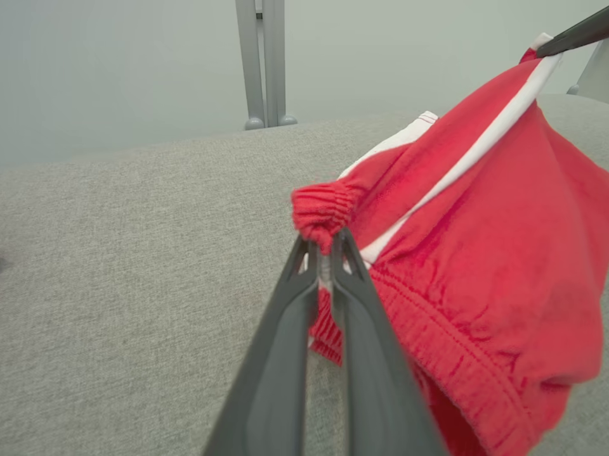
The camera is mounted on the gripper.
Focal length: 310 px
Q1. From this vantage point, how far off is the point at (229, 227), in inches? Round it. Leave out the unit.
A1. 8

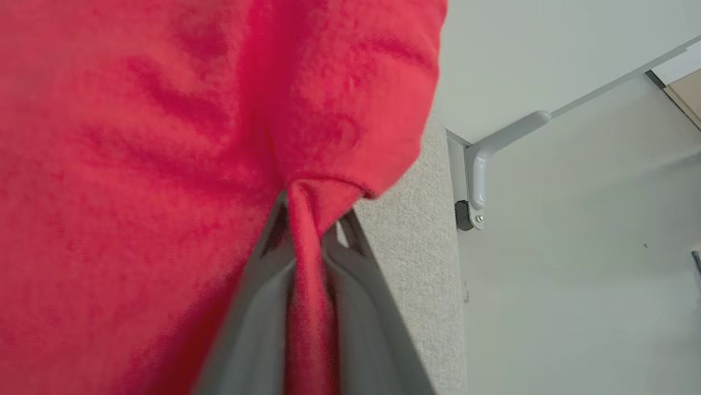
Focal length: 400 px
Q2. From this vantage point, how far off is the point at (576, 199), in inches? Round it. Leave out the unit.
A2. 55

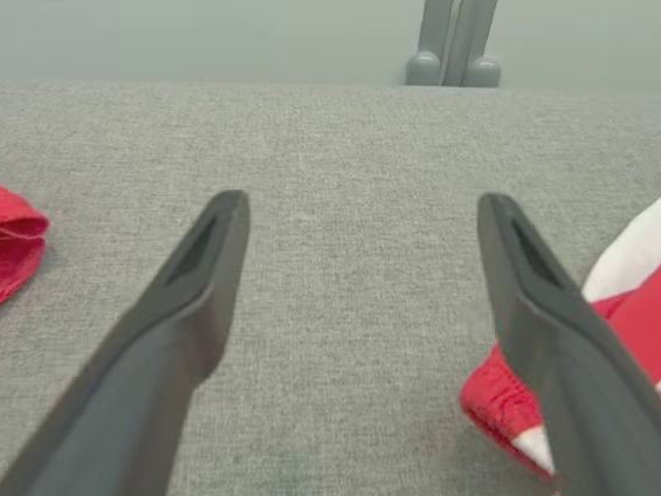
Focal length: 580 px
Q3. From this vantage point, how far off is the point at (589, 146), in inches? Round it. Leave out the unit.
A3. 12

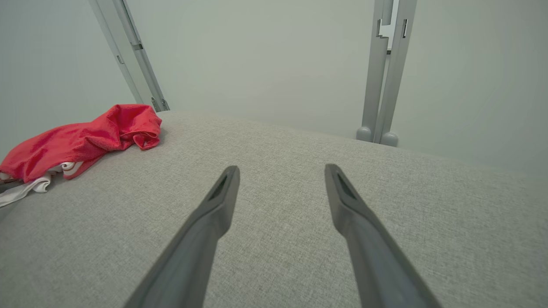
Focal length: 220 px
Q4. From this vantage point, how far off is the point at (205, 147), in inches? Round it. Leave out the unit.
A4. 14

